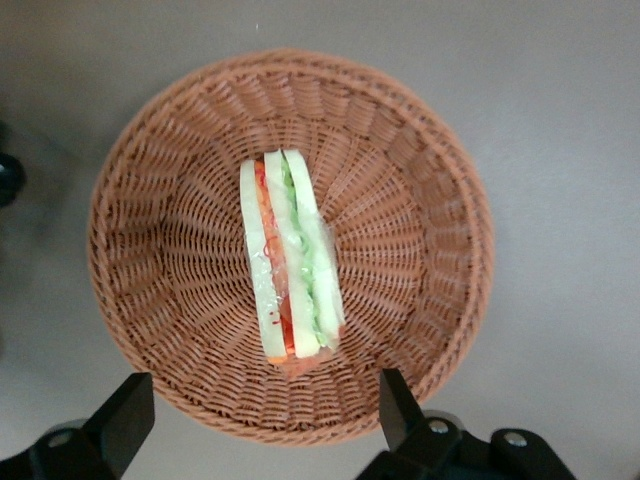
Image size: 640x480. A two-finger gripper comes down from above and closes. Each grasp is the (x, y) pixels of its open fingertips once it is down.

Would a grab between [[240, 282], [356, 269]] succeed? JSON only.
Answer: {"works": true}

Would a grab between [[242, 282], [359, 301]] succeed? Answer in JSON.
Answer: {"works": true}

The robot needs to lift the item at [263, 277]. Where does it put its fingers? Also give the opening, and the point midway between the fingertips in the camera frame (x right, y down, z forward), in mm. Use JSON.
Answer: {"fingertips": [[238, 267], [343, 238]], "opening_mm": 68, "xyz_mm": [-20, 5, 240]}

